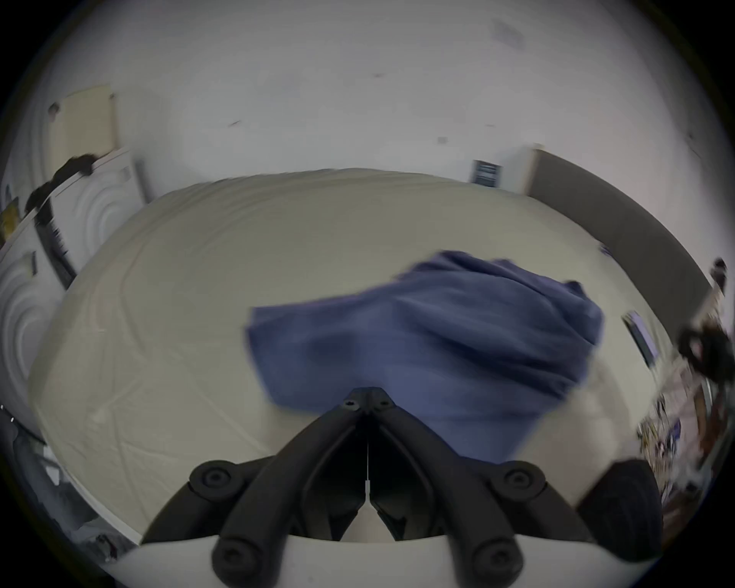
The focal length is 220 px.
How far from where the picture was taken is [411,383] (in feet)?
0.619

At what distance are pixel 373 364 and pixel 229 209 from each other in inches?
21.85

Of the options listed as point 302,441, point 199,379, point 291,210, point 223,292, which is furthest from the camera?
point 291,210

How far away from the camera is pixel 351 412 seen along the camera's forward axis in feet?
0.280

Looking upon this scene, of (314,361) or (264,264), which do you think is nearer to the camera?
(314,361)

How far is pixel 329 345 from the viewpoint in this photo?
215mm

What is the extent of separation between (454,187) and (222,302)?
85.4cm

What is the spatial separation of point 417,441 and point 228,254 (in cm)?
40.1

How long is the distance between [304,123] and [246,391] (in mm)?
1017

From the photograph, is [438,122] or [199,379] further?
[438,122]

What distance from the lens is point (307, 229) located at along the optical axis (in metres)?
0.406

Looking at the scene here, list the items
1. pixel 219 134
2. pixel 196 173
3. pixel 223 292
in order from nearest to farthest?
1. pixel 223 292
2. pixel 219 134
3. pixel 196 173

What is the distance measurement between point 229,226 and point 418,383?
480 mm

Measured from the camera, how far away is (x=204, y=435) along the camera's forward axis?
5.53 inches

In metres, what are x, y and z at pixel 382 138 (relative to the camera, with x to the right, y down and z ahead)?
(0.067, -0.713, 0.826)

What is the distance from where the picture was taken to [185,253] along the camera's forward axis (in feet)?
1.090

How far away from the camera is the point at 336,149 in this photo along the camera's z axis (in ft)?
2.737

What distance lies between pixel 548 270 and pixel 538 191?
2.885 ft

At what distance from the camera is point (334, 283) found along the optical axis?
11.89 inches

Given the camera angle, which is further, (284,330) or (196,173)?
(196,173)

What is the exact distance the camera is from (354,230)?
0.412 metres

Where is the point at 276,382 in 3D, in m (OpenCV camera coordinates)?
(-0.089, 0.085, 0.190)

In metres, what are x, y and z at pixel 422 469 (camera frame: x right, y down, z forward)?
(0.016, 0.053, 0.051)
